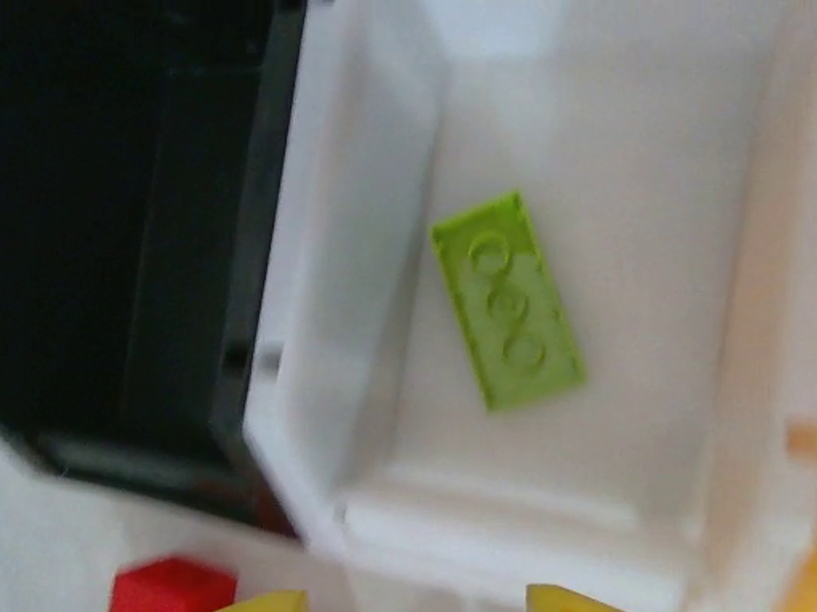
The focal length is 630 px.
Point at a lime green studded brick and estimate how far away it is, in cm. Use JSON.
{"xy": [524, 353], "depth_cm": 19.6}
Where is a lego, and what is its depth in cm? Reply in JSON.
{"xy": [160, 593], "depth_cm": 21.5}
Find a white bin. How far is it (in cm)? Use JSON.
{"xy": [688, 143], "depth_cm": 19.2}
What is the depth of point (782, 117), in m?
0.148
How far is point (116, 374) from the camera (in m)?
0.256
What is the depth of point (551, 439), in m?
0.202
